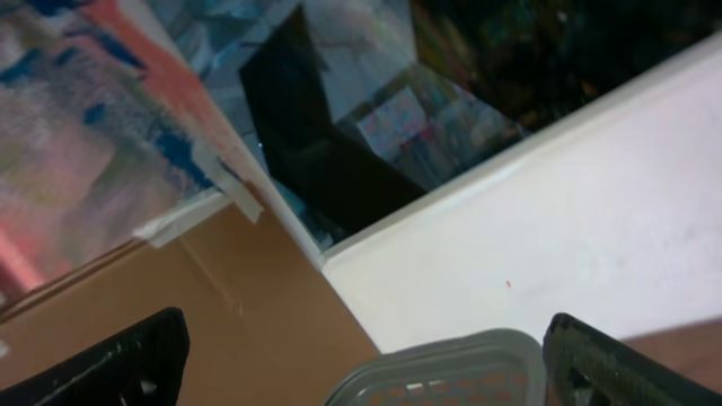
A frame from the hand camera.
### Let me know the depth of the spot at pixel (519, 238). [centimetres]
Approximately 63.4 centimetres.

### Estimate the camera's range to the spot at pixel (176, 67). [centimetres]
The camera is 77.3 centimetres from the spot at pixel (176, 67).

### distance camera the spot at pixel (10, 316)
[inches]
Estimated at 16.7 inches.

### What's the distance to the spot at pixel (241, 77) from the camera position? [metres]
It's about 0.779 metres away.

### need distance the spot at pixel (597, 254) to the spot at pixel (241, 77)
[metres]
That's roughly 0.754 metres.

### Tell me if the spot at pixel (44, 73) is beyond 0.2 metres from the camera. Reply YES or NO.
YES

